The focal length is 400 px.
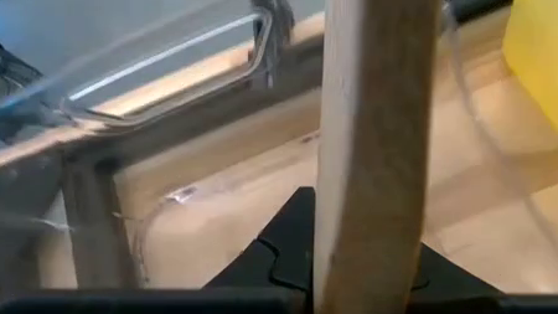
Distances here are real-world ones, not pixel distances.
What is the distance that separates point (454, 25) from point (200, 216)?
0.585 feet

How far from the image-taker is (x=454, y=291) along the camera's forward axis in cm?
5.8

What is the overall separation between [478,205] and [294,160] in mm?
95

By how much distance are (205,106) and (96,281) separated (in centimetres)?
10.8

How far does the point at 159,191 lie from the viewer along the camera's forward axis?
0.753 ft

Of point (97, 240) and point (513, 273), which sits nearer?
point (513, 273)

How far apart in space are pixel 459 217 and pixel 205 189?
5.23 inches

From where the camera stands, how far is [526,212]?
0.618 ft

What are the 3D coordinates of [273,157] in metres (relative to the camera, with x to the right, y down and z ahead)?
(-0.003, 0.000, 0.222)

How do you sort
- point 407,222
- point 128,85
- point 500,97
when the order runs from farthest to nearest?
1. point 128,85
2. point 500,97
3. point 407,222

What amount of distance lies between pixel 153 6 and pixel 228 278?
1565mm

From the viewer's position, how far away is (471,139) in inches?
8.03

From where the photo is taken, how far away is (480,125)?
20.5cm

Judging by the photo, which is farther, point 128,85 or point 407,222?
point 128,85

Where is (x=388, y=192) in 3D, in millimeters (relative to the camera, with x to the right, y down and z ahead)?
(15, 5, 54)

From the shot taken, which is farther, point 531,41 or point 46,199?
point 46,199

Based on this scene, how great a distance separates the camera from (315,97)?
0.738 ft

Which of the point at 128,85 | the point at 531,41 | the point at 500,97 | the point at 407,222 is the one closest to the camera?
the point at 407,222

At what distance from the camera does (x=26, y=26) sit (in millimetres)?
1555

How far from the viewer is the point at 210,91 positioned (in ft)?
0.742

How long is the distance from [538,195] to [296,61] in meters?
0.138

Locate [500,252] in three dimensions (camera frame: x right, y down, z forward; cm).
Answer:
(10.3, 4.5, 18.6)

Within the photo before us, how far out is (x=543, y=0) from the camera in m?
0.156
